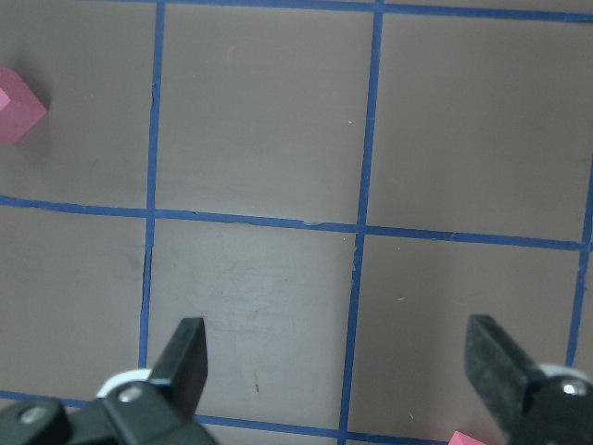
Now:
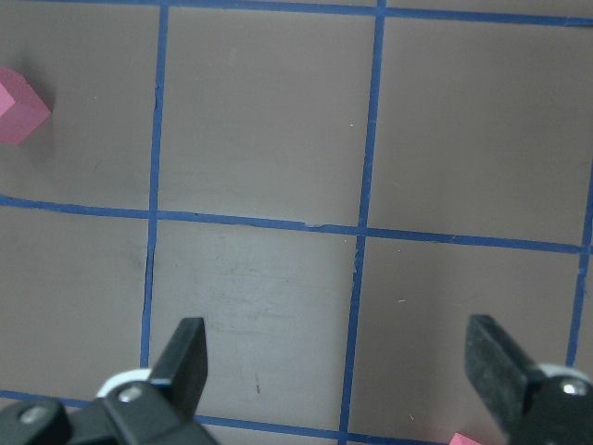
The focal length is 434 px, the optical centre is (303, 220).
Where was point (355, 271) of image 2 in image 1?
[354, 269]
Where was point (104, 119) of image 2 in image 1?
[101, 117]
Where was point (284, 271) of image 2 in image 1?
[283, 269]
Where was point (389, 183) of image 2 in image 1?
[388, 180]
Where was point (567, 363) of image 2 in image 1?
[567, 363]
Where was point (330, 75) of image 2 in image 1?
[328, 72]
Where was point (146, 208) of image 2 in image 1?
[144, 206]
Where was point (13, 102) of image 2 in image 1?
[8, 100]
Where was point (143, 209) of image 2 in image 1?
[140, 207]
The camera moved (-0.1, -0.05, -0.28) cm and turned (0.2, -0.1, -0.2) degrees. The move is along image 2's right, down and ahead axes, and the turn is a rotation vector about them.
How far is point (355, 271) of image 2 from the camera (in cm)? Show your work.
Same point in image 1: (354, 269)
Lens distortion: small
Corrected for the turn = (354, 269) rotated by (-0.2, 0.1, 0.2) degrees = (355, 271)
Disparity in x = 355 - 355 = 0 px, too small to triangulate
Depth ≈ 47.9 cm
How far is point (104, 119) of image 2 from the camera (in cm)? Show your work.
Same point in image 1: (101, 117)
Lens distortion: small
Corrected for the turn = (101, 117) rotated by (-0.2, 0.1, 0.2) degrees = (102, 118)
Disparity in x = 102 - 104 = -2 px, too small to triangulate
Depth ≈ 48.6 cm
